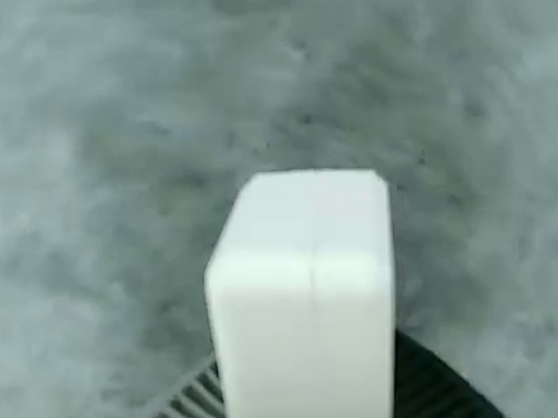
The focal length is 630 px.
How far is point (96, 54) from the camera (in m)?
0.105
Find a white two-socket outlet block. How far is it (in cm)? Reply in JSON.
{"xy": [300, 270], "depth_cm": 7.4}
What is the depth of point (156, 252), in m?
0.113
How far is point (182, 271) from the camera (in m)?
0.114
